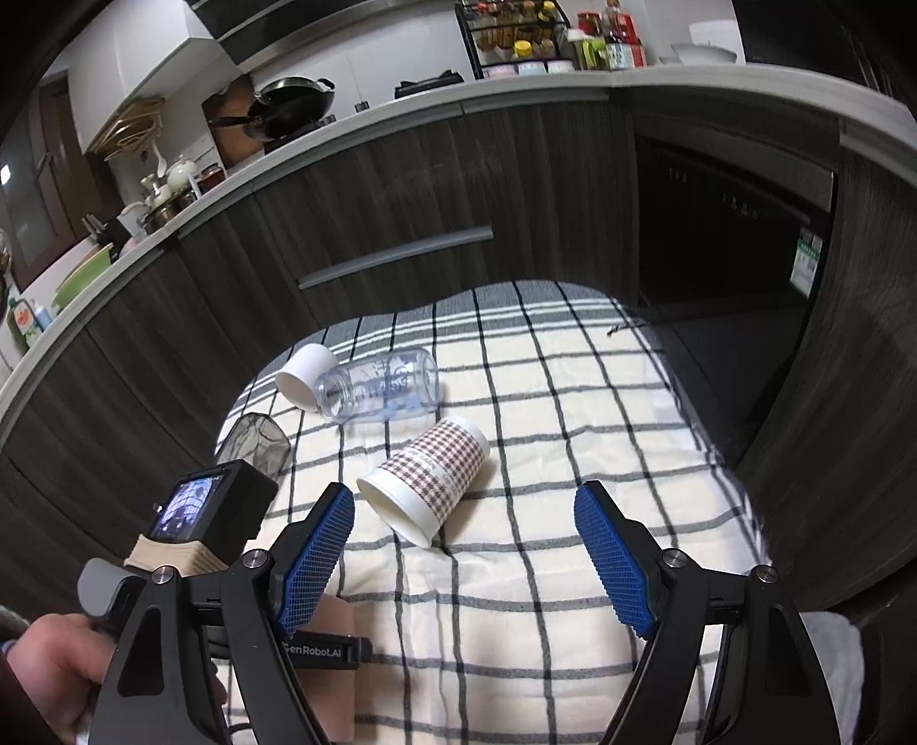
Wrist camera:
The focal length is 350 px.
distance the checked paper cup at x=431, y=474 and the white cup at x=305, y=372
Answer in centimetres. Return JSON.
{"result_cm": 22.4}
Can you see whether the white cup at x=305, y=372 or the checked paper cup at x=431, y=474 is farther from the camera? Return JSON.
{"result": "white cup"}
Set the gripper width for the checked paper cup at x=431, y=474: how wide is it? Answer in centimetres. Return JSON.
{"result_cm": 6.0}
